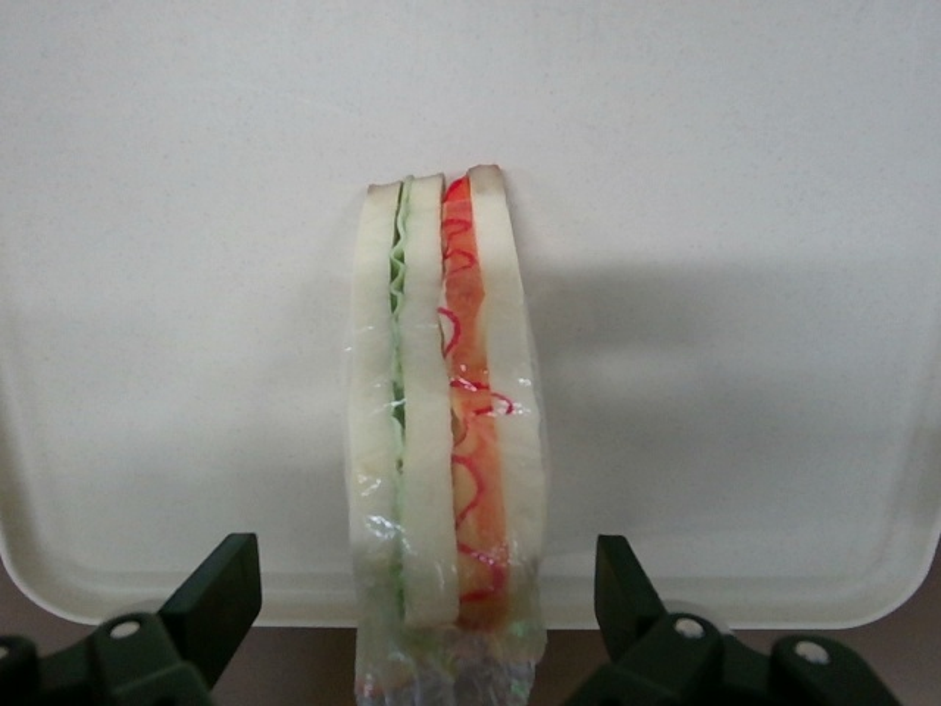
(1) Sideways adjustment for the sandwich at [443, 427] (m)?
Solution: 0.004 m to the right
(2) To center the tray at [735, 219] on the gripper's axis, what sideways and vertical motion is required (m)?
Solution: 0.105 m to the right and 0.095 m up
